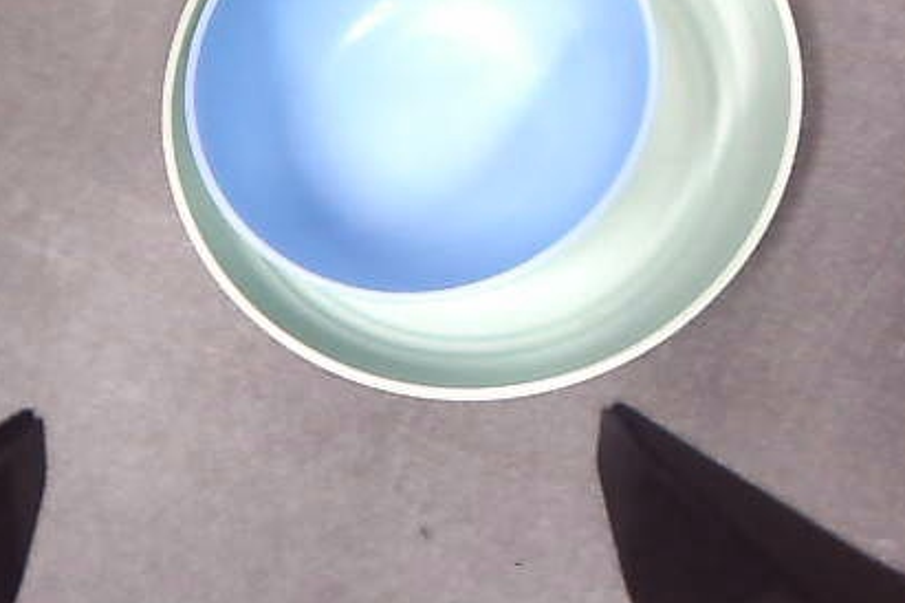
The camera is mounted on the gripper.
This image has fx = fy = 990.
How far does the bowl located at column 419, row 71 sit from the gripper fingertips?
9.5in
